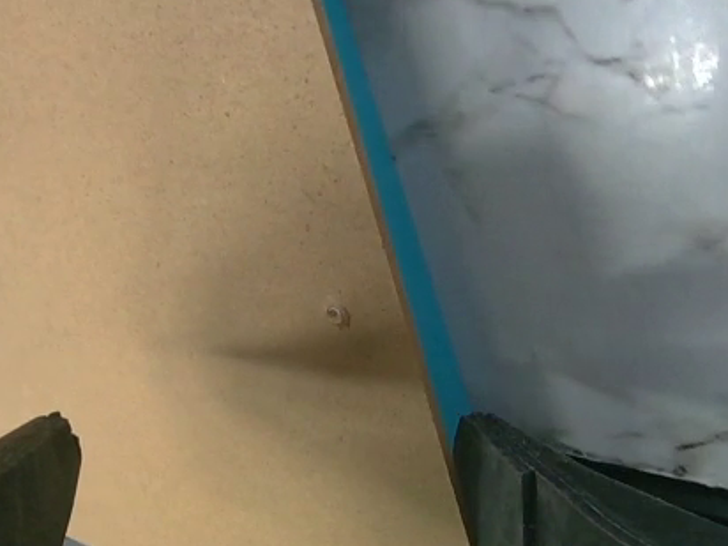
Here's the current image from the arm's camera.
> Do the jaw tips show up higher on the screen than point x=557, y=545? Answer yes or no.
Yes.
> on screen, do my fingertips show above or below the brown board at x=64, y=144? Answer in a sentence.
The fingertips appear below the brown board at x=64, y=144 in the picture.
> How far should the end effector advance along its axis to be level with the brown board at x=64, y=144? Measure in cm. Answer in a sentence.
Along where the gripper points, the separation between its tips and the brown board at x=64, y=144 is 6.4cm.
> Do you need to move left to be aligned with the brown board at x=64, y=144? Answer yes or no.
Yes
